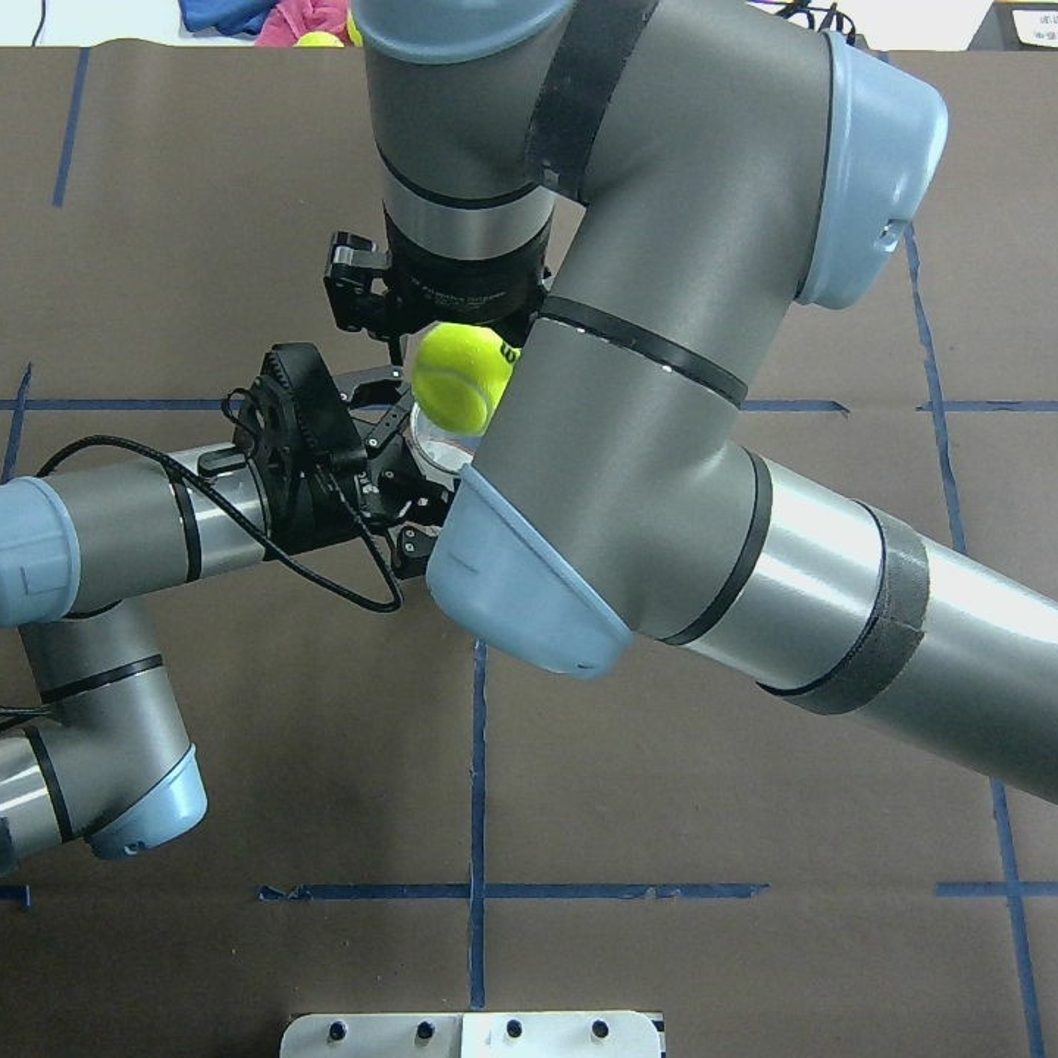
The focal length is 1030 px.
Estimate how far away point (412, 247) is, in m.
0.446
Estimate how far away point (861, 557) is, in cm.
34.9
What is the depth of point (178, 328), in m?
0.928
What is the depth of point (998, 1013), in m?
0.729
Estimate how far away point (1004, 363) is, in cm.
91.6
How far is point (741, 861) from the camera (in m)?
0.766
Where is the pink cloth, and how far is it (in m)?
(293, 19), 1.159 m
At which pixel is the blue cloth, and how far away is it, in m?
(244, 18), 1.172 m
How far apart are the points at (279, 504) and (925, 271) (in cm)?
66.9
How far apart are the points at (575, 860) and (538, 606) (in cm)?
49.6
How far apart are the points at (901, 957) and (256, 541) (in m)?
0.546
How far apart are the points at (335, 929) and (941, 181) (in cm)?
85.9
